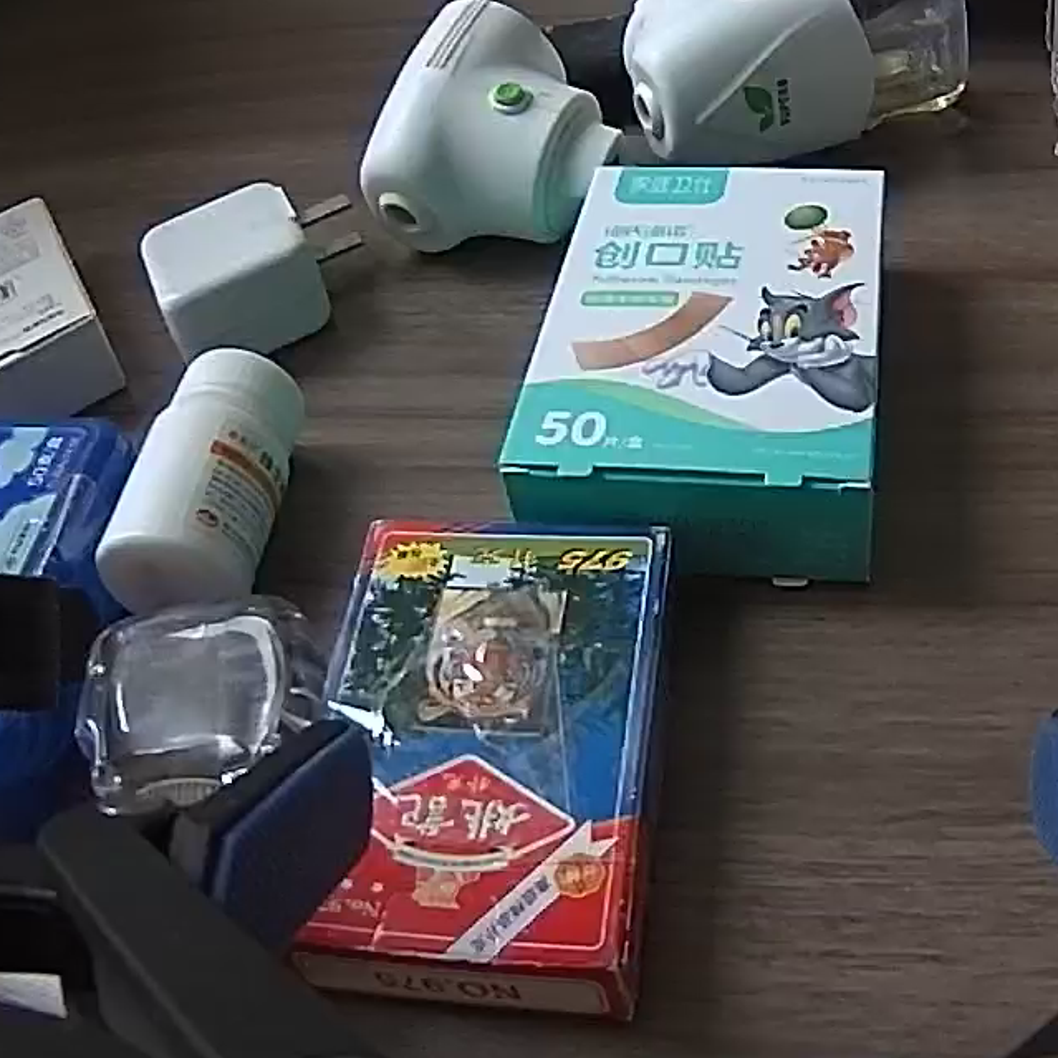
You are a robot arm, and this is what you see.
### What's the depth of the white charger in this frame? (in millimeters)
From the lens, the white charger is about 286mm away.

### distance from camera to the box at (x=696, y=393)? (in millimeters)
The distance from the camera to the box at (x=696, y=393) is 238mm.

### I'm curious how wide the box at (x=696, y=393) is. (in millimeters)
The breadth of the box at (x=696, y=393) is about 69mm.

